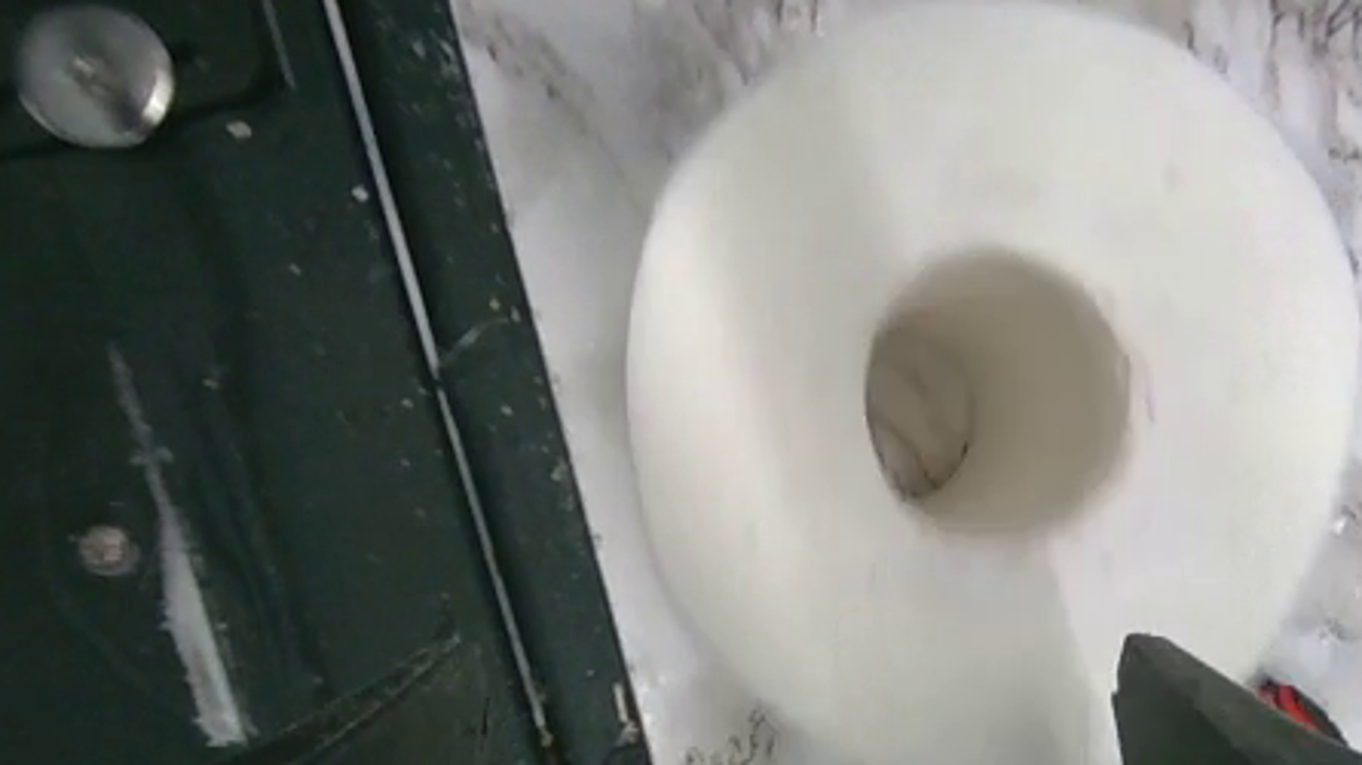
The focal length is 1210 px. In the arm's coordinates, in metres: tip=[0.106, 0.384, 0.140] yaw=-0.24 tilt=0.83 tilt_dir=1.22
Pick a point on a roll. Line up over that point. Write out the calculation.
Roll: at (1100, 439)
Spot straight below the gripper: (789, 648)
Offset right in the image ≈ 0.045 m
Offset up in the image ≈ 0.029 m
Image right, in the arm's axes = (cos(yaw), sin(yaw)) = (cos(-0.24), sin(-0.24)) = (0.971, -0.238)
Image up, in the arm's axes = (-sin(yaw), cos(yaw)) = (0.238, 0.971)
Move = offset right × image right + offset up × image up = 0.045 × (0.971, -0.238) + 0.029 × (0.238, 0.971) = (0.051, 0.017) m
Target = tip + move = (0.106, 0.384) + (0.051, 0.017) = (0.157, 0.401) m
Distance to move = √(0.051² + 0.017²) = 0.054 m
Lined up before moving (within 0.02 m)? 0.054 ≥ 0.02, so no
